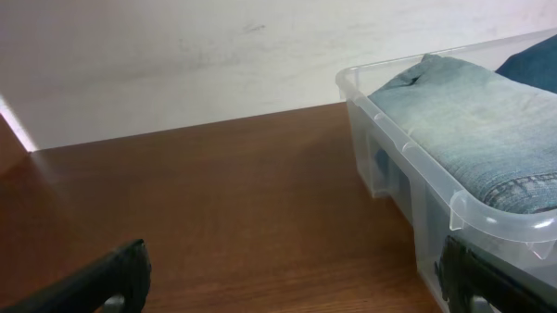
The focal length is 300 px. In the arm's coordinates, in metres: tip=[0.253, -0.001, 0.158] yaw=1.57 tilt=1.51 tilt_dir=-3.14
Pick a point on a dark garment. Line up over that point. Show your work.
Dark garment: at (550, 67)
Where the gripper would land: below the image
Offset right in the image ≈ 0.267 m
Offset up in the image ≈ 0.250 m
Image right, in the arm's axes = (cos(yaw), sin(yaw)) = (cos(1.57), sin(1.57)) = (0.001, 1.000)
Image up, in the arm's axes = (-sin(yaw), cos(yaw)) = (-1.000, 0.001)
Move = offset right × image right + offset up × image up = 0.267 × (0.001, 1.000) + 0.250 × (-1.000, 0.001) = (-0.250, 0.267) m
Goal = tip + move = (0.253, -0.001) + (-0.250, 0.267) = (0.003, 0.266) m
Length of the move = √((-0.250)² + 0.267²) = 0.366 m
Lined up already (within 0.02 m)? 0.366 ≥ 0.02, so no
